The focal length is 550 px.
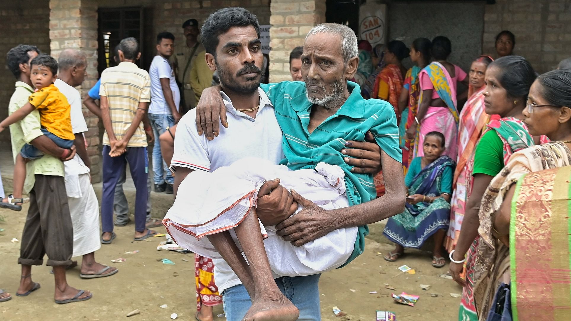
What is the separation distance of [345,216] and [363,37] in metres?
6.41

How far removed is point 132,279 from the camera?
16.6ft

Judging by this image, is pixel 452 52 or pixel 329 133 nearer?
pixel 329 133

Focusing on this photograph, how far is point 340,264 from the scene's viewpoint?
2.08 meters

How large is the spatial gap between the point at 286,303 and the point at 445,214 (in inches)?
151

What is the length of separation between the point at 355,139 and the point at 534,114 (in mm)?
837

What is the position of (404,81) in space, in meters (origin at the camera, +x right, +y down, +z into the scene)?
(1.54, -1.02, 7.18)

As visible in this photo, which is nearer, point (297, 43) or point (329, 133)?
point (329, 133)

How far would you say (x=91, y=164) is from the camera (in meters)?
7.48

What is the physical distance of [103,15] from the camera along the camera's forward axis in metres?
9.84

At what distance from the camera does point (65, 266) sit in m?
4.43

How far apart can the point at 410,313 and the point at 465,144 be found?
142cm

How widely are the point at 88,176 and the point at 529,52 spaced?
5.59 meters

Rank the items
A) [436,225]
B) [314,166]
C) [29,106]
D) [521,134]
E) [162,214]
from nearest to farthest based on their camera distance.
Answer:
[314,166] → [521,134] → [29,106] → [436,225] → [162,214]

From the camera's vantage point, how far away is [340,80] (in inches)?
85.8

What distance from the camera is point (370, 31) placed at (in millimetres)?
7995

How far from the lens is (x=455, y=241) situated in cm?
512

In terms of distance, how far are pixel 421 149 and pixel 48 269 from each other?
13.5ft

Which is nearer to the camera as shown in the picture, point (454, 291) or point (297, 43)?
point (454, 291)

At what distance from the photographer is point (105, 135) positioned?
611 centimetres

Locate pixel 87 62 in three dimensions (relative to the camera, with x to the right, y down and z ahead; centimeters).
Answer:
(-258, -127, 720)

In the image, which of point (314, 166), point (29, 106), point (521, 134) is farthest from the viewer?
point (29, 106)

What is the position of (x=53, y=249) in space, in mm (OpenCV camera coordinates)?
(-1823, 703, 4336)
